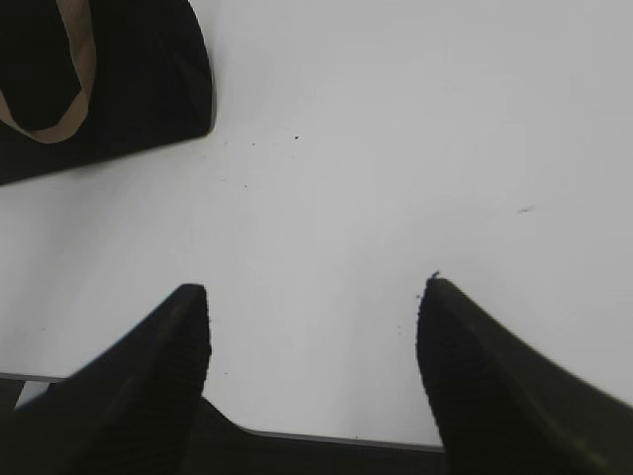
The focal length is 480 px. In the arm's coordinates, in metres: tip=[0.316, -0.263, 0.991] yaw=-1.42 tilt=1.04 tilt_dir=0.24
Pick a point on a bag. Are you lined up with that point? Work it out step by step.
Bag: pixel (130, 89)
Where the gripper would land if it went straight down: (362, 463)
Offset right in the image ≈ -0.190 m
Offset up in the image ≈ 0.309 m
Image right, in the arm's axes = (cos(yaw), sin(yaw)) = (cos(-1.42), sin(-1.42)) = (0.150, -0.989)
Image up, in the arm's axes = (-sin(yaw), cos(yaw)) = (0.989, 0.150)
Move = offset right · image right + offset up · image up = -0.190 · (0.150, -0.989) + 0.309 · (0.989, 0.150) = (0.277, 0.234) m
New position = tip + move = (0.316, -0.263) + (0.277, 0.234) = (0.593, -0.029) m
Length of the move = √(0.277² + 0.234²) = 0.363 m
Lined up (within 0.02 m)? 0.363 ≥ 0.02, so no
